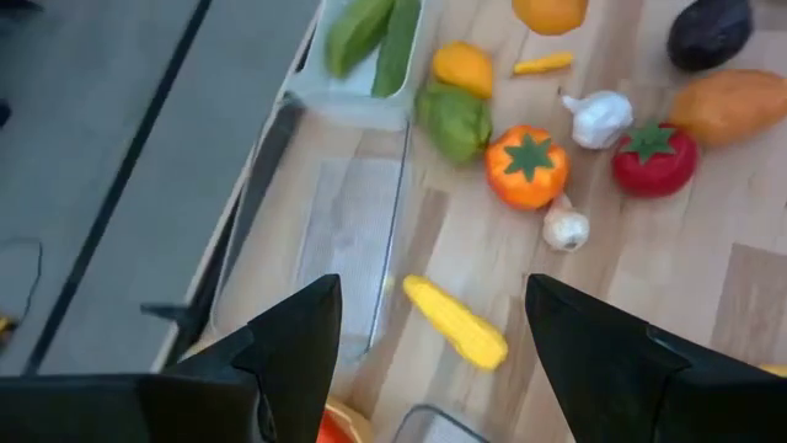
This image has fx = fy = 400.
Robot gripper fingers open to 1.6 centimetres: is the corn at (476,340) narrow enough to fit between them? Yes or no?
No
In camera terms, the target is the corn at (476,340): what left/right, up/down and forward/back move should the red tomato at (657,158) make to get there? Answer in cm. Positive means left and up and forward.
(+15.2, -16.3, +2.4)
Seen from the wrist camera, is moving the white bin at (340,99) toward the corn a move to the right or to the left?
right
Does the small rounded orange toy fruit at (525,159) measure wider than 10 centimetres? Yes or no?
No
